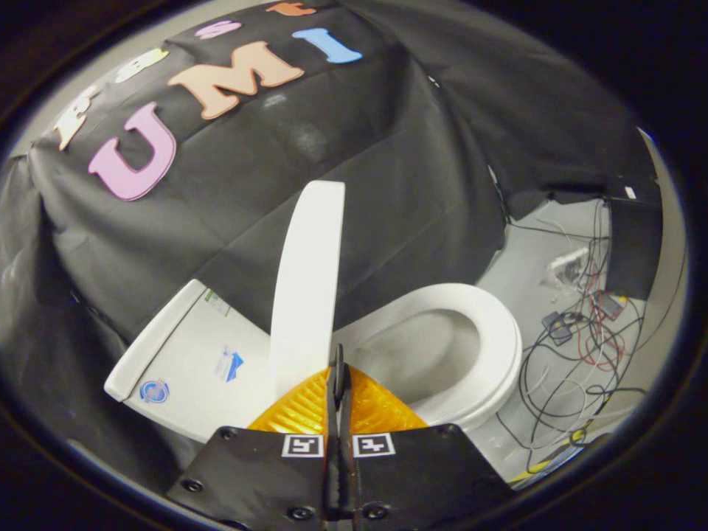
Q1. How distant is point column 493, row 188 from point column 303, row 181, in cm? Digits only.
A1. 84.4

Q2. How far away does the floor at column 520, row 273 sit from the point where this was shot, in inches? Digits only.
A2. 31.7

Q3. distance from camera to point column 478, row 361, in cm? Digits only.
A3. 28.0

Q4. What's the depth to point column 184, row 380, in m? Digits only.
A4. 0.262

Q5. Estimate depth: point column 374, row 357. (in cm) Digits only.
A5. 46.0

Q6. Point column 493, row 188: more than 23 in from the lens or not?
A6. Yes

